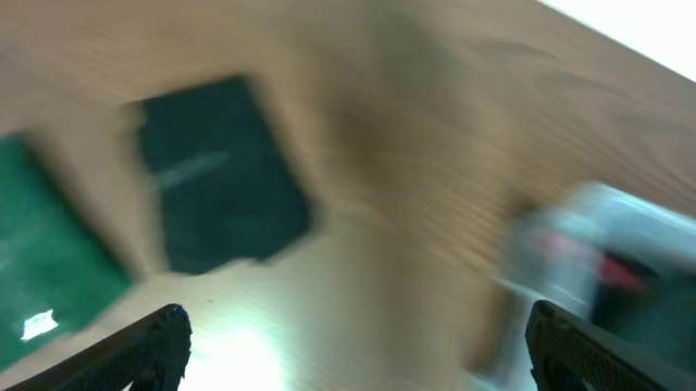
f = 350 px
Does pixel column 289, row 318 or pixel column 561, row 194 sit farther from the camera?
Pixel column 561, row 194.
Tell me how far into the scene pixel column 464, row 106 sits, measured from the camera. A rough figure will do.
Roughly 407 mm.
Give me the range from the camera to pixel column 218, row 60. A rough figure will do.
Roughly 378 mm.
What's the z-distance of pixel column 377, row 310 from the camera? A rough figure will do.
Roughly 365 mm.
